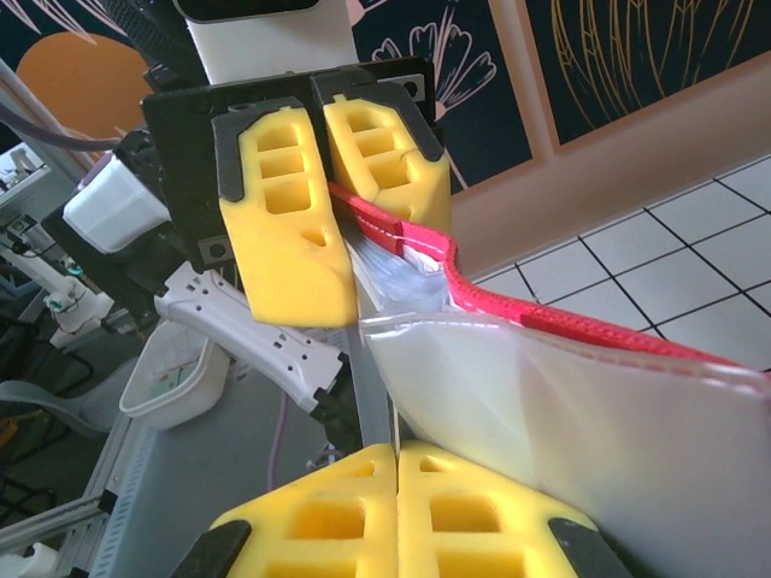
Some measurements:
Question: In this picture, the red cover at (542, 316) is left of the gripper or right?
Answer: right

